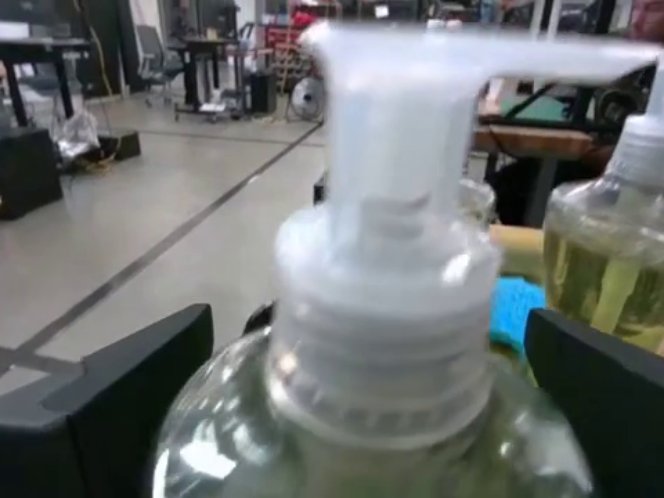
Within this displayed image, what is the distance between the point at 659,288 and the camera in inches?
6.02

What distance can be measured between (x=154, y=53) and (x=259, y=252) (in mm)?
4147

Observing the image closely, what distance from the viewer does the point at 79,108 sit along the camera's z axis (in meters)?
3.996

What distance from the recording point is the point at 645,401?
0.233ft

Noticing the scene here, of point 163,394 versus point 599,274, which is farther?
point 599,274

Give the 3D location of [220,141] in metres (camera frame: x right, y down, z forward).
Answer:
(-1.154, -1.109, 4.661)

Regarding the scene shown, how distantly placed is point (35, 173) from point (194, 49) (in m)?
3.082

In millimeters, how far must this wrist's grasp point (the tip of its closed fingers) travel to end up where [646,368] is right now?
55

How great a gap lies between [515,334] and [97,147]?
4065 millimetres

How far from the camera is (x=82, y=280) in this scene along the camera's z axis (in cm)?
215.9

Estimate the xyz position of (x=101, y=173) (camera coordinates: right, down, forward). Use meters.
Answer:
(-1.851, -0.605, 3.609)

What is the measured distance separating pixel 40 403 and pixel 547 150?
1.523 m

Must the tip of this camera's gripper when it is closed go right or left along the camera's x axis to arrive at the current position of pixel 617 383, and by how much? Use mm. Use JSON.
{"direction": "right", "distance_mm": 39}

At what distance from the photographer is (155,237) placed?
2.595 metres

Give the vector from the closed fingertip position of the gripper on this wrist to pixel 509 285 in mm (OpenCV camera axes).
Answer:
(159, 15, 318)

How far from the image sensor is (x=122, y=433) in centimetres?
6.8

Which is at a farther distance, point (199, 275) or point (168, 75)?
point (168, 75)

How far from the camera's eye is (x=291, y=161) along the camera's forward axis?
4212mm

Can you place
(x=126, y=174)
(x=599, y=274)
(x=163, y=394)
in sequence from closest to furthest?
(x=163, y=394), (x=599, y=274), (x=126, y=174)

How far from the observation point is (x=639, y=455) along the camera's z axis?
0.237 feet

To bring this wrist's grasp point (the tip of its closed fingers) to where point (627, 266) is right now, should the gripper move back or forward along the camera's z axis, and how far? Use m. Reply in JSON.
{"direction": "forward", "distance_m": 0.045}

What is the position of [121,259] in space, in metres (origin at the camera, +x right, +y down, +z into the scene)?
(-1.108, 0.055, 2.358)

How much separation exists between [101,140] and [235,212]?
68.81 inches

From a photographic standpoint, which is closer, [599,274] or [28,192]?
[599,274]

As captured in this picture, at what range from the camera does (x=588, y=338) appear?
0.087m

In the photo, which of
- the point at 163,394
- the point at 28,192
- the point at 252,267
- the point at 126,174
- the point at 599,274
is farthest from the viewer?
the point at 126,174

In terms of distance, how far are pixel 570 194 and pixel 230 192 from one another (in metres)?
3.271
